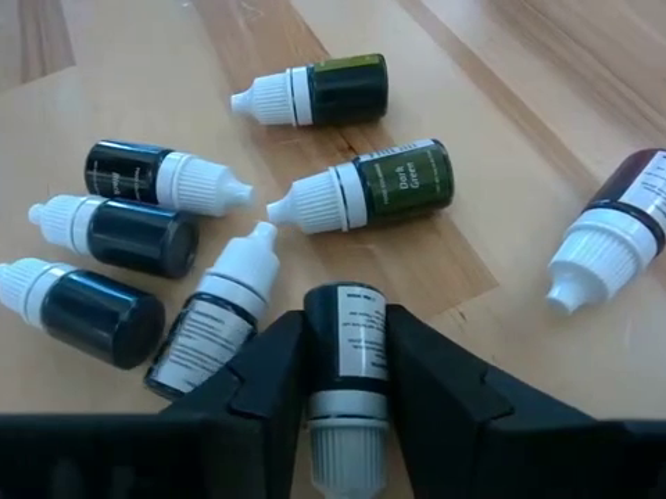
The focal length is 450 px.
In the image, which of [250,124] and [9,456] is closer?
[9,456]

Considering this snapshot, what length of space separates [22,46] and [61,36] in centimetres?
1.1

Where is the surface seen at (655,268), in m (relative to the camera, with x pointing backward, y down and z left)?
(-0.085, 0.003, -0.059)

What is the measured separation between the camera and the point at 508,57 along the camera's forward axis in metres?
0.109

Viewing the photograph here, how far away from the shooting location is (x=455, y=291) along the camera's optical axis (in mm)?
86

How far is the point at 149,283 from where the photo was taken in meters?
0.092

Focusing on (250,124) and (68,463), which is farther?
(250,124)

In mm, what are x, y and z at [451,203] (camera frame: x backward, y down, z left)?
(-94, -10, -24)

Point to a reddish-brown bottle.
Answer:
(629, 215)

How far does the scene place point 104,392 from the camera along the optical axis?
8.2 centimetres

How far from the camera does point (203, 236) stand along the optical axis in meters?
0.095

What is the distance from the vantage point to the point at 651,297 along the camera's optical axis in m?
0.083

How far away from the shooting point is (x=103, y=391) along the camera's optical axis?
8.2cm

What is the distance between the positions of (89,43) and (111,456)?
0.408 feet

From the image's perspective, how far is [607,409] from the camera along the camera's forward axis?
0.076 meters

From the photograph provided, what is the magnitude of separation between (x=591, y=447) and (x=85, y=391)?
82 millimetres
